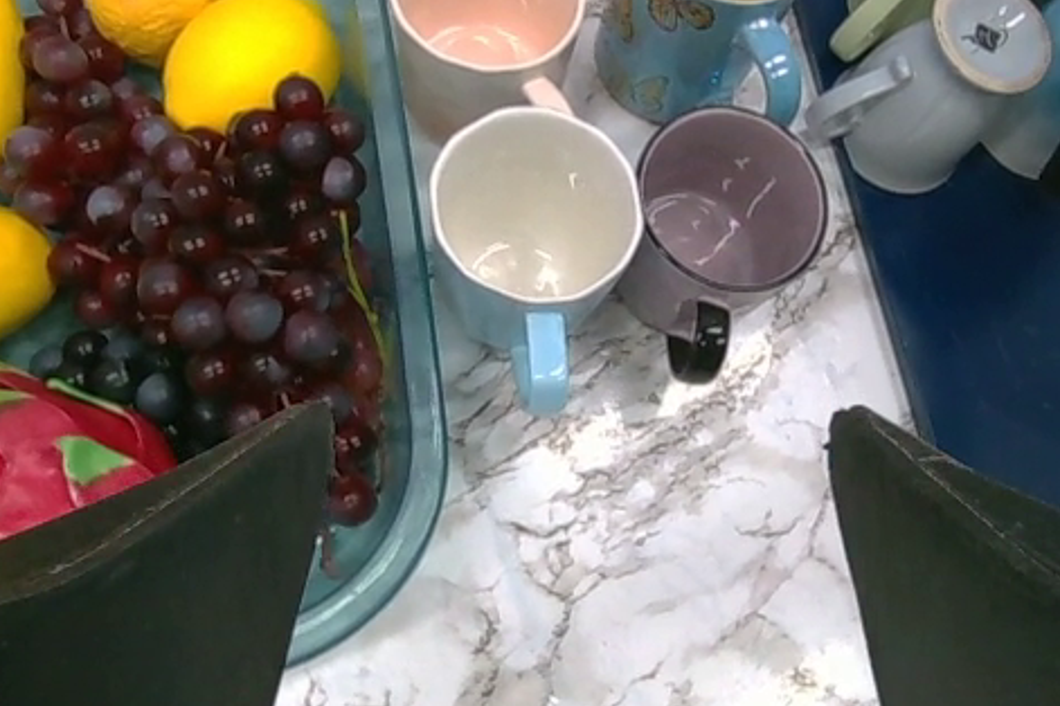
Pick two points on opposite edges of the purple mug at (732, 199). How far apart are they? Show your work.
Actual size: about 11.2 cm
Endpoints: (636, 313), (789, 133)
Apparent size = sqrt((789 - 636)^2 + (313 - 133)^2) = 236 px
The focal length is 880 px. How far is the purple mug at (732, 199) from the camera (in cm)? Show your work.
Depth = focal length * actual size / apparent size = 880 * 11.2 / 236 = 41.8 cm
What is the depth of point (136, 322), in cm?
37.3
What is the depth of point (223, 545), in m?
0.110
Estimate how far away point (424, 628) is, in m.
0.392
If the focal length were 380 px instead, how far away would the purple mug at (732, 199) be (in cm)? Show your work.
Depth = focal length * actual size / apparent size = 380 * 11.2 / 236 = 18.0 cm
